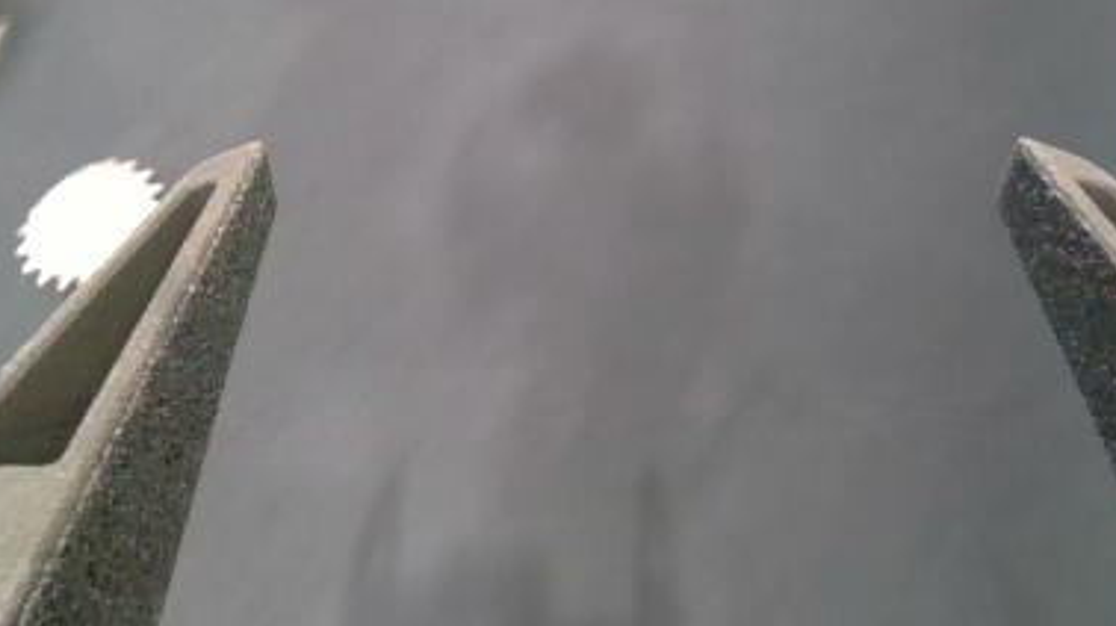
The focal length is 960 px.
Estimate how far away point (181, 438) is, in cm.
9.6
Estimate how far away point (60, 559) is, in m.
0.070
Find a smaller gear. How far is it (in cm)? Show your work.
Location: (87, 214)
Edge pixels: (29, 273), (135, 166)
Span in the image = sqrt((135 - 29)^2 + (273 - 166)^2) = 151 px
Real span: about 6.2 cm
Distance = focal length * real span / span in the image = 960 * 6.2 / 151 = 39.4 cm
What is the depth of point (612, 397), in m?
0.410
